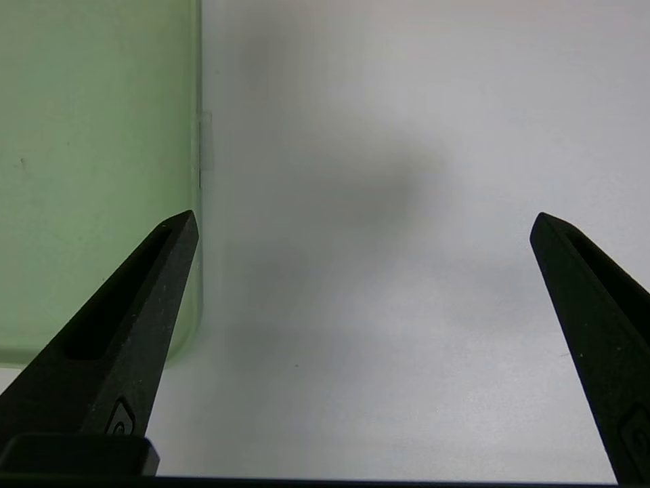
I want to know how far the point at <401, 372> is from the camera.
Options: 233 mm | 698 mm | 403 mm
233 mm
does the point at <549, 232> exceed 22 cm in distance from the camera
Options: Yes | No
No
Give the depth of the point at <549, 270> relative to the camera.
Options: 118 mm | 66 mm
118 mm
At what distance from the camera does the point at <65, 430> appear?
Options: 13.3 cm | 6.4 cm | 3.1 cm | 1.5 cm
6.4 cm
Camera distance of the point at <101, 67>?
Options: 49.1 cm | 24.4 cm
24.4 cm
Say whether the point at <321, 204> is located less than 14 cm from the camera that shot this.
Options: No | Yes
No
